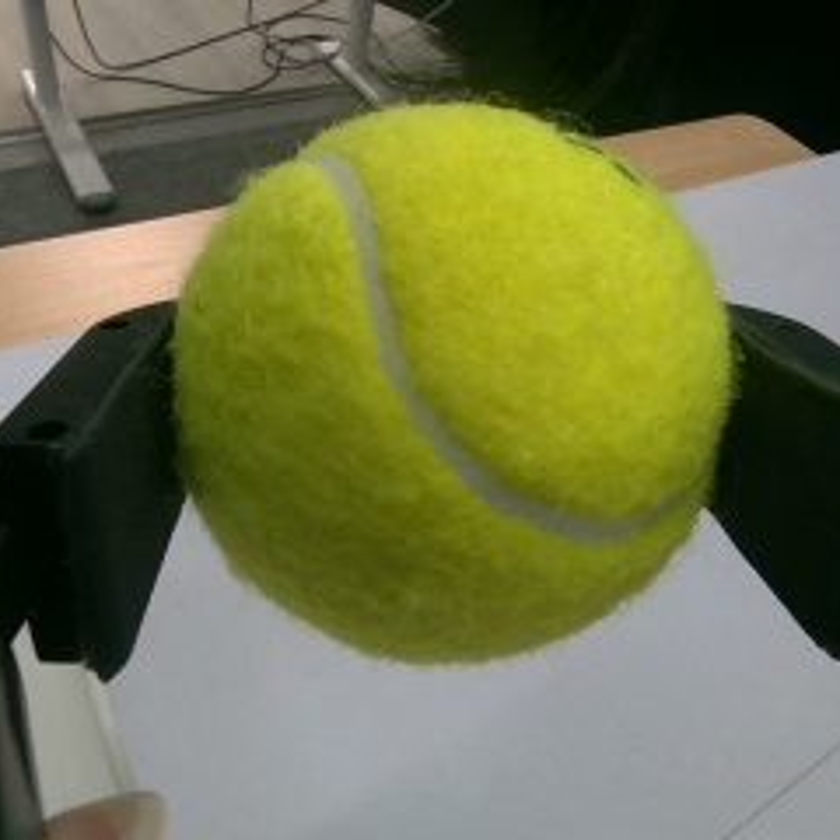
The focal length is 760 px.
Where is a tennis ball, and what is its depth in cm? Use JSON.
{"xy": [449, 348], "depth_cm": 7.3}
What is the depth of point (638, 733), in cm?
26.5
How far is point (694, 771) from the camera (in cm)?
25.9
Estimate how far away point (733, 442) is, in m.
0.10
